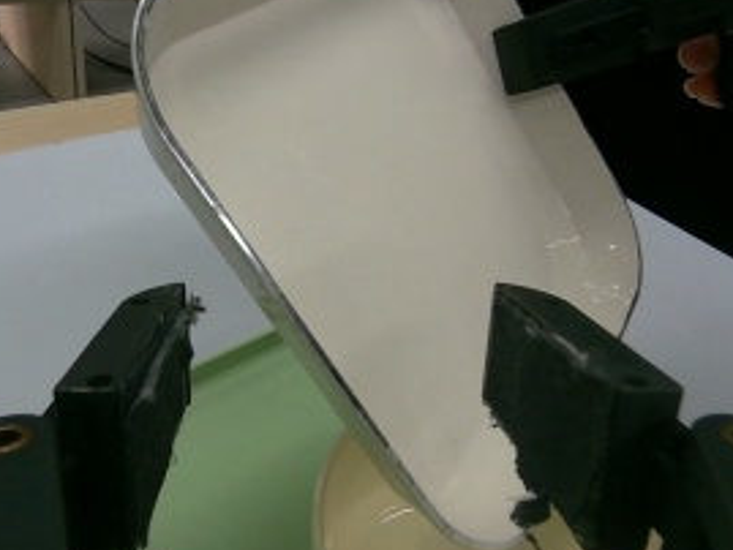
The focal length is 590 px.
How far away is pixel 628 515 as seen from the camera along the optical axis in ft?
0.251

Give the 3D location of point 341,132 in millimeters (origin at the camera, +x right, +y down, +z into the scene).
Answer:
(-8, -46, 191)

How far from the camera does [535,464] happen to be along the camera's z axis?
0.090 m

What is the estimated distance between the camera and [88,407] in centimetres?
6.5

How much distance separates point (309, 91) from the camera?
18.8 cm

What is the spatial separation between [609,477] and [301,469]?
20.5 cm

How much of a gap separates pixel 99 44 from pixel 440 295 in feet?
7.688

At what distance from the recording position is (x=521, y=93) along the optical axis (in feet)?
0.720

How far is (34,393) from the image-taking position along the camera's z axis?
0.256 metres

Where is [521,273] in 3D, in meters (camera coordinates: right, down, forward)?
(0.055, 0.000, 0.221)

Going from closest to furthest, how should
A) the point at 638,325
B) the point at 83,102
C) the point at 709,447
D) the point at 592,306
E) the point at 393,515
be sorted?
the point at 709,447, the point at 592,306, the point at 393,515, the point at 638,325, the point at 83,102

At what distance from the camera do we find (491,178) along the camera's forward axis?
8.73 inches

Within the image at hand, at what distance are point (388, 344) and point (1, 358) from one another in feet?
0.661

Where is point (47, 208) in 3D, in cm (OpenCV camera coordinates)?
(-20.1, -4.2, 35.2)

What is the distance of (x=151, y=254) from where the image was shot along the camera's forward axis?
0.345 m

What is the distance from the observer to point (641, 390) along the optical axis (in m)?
0.072

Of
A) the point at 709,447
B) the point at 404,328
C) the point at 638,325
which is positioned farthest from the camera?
the point at 638,325

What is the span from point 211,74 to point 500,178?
11.0cm

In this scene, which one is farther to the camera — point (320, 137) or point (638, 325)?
point (638, 325)

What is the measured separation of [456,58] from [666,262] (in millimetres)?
341

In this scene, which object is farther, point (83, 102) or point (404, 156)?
point (83, 102)

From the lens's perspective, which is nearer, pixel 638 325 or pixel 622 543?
pixel 622 543
